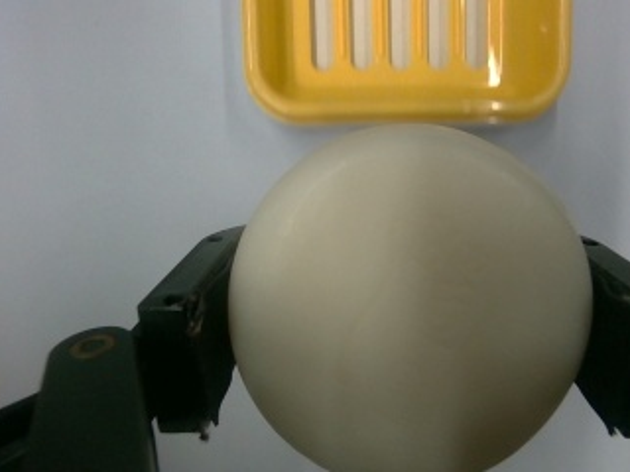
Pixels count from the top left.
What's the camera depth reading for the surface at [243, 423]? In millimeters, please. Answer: It's roughly 222 millimetres from the lens.
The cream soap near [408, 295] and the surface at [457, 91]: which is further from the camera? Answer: The more distant is the surface at [457, 91].
